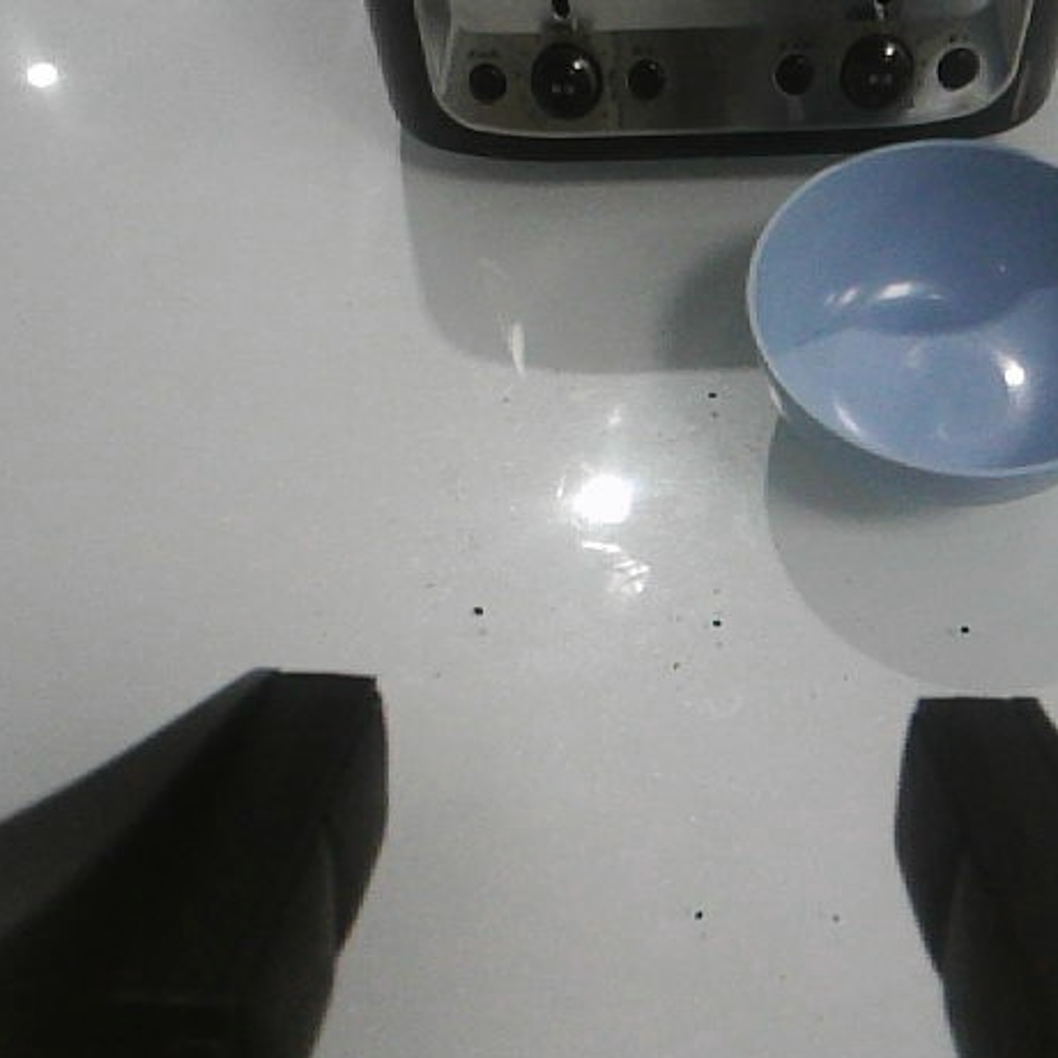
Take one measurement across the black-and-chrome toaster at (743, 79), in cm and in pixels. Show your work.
True size ≈ 25.2 cm
Endpoints: (387, 79), (1049, 79)
Size in the image = 1049 - 387 = 662 px
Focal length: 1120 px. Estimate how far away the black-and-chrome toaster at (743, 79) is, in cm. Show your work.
Depth = focal length · true size / size in the image = 1120 · 25.2 / 662 = 42.6 cm
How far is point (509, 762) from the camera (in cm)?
34.4
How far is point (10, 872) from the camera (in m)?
0.075
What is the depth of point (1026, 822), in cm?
9.0
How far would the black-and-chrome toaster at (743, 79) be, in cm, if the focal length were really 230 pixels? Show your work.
Depth = focal length · true size / size in the image = 230 · 25.2 / 662 = 8.8 cm
